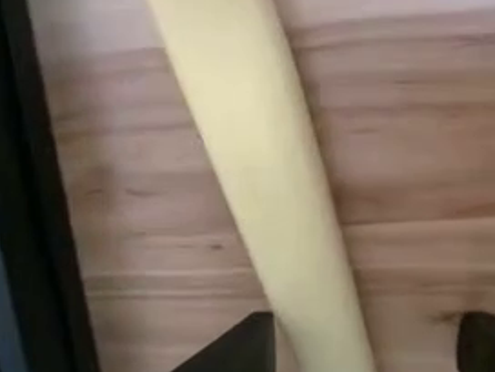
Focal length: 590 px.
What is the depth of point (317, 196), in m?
0.101
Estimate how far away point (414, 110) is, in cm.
10.1
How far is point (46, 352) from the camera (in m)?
0.117
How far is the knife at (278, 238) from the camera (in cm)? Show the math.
Actual size ≈ 1.7 cm
Endpoints: (248, 251), (336, 215)
Apparent size = √((336 − 248)² + (251 − 215)²) = 95 px
Depth = focal length × actual size ÷ apparent size = 590 × 1.7 ÷ 95 = 10.6 cm
